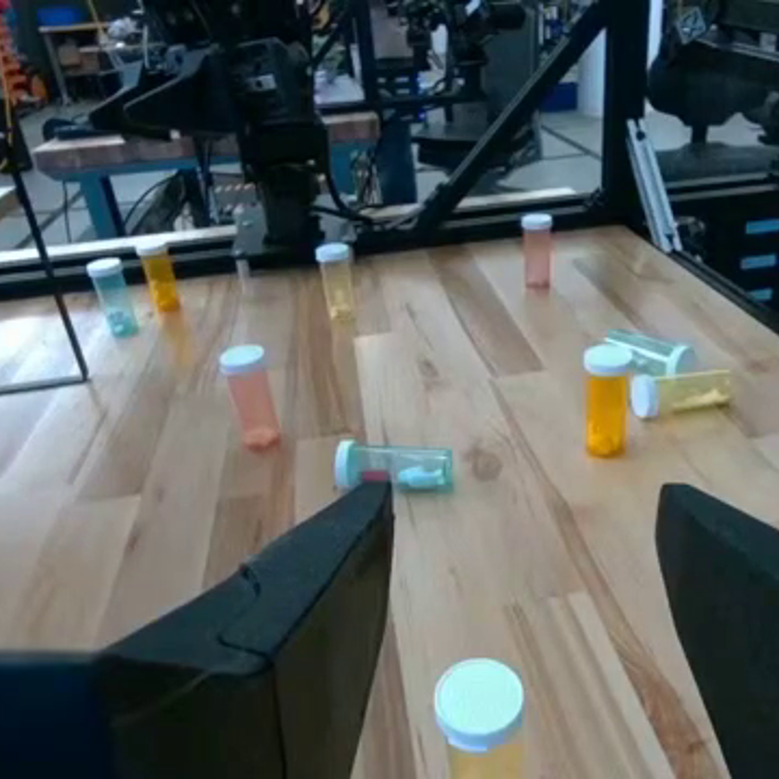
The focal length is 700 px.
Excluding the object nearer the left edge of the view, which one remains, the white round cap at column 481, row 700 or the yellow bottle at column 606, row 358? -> the yellow bottle
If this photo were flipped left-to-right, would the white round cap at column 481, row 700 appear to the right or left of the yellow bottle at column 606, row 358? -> right
